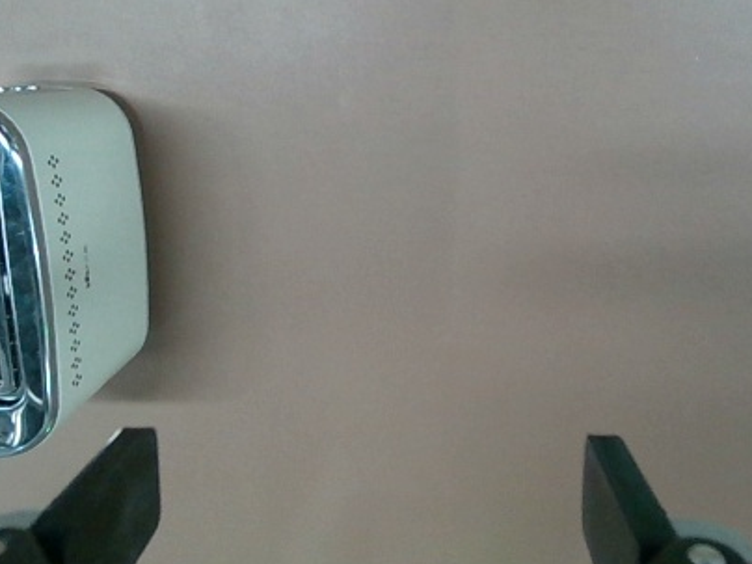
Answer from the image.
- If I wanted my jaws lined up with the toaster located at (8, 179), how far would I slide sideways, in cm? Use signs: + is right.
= -25.5
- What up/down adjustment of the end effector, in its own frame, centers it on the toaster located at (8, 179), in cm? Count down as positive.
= -5.0
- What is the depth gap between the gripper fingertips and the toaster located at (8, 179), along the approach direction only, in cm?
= 30.4
